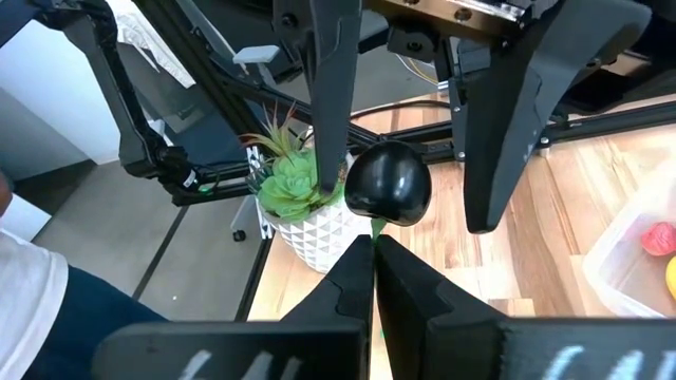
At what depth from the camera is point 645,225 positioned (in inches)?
13.31

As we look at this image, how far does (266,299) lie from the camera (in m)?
0.48

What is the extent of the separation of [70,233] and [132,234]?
0.87 meters

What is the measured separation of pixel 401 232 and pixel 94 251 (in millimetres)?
2788

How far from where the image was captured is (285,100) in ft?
1.45

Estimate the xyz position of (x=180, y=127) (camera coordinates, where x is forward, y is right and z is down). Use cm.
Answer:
(171.9, -83.3, -31.8)

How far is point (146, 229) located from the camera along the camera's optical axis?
238.8 cm

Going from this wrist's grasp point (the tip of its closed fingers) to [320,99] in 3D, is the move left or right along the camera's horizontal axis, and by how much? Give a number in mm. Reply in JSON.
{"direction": "left", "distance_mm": 19}

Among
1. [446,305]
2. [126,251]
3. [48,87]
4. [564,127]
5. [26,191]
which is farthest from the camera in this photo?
[26,191]

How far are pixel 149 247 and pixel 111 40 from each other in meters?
1.95

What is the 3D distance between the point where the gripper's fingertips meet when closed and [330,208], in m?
0.27

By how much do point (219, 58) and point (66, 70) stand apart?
3.11 meters

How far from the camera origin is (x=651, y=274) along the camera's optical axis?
0.32m

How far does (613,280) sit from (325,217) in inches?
11.40

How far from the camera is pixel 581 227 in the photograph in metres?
0.38

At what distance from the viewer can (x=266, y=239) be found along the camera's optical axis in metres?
0.56

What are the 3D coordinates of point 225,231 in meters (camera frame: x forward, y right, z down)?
(2.023, -0.707, 0.247)

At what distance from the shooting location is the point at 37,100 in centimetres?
293.1

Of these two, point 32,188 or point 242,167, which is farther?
point 32,188

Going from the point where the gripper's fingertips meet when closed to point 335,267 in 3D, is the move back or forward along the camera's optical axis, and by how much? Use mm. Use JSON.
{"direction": "back", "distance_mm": 29}

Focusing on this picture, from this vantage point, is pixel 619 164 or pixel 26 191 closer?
pixel 619 164

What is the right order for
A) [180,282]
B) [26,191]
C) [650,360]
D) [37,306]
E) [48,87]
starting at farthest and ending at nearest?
1. [26,191]
2. [48,87]
3. [180,282]
4. [37,306]
5. [650,360]

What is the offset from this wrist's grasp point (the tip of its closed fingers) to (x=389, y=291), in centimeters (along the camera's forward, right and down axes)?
(-2.8, 0.0, 0.6)

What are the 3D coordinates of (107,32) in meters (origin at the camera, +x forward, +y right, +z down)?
(0.598, -0.420, -0.279)

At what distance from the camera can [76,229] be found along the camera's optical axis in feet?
9.24

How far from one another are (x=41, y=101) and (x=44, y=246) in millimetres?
1250

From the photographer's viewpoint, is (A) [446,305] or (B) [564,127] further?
(B) [564,127]
